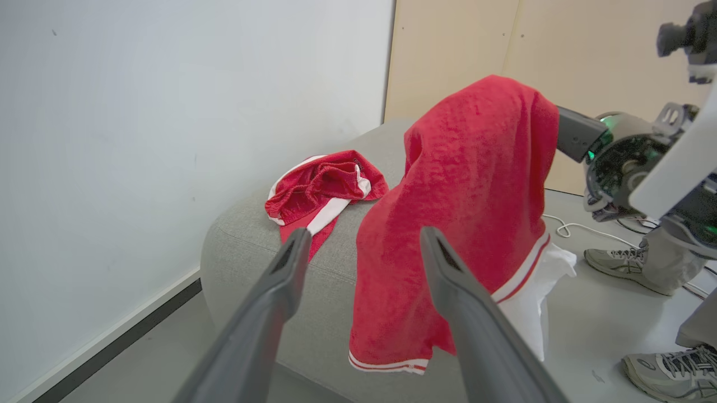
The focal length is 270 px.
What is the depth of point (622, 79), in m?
1.100
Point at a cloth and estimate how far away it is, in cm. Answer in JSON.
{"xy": [482, 141], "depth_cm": 18.2}
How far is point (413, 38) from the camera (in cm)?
130.5
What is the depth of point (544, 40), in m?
1.141
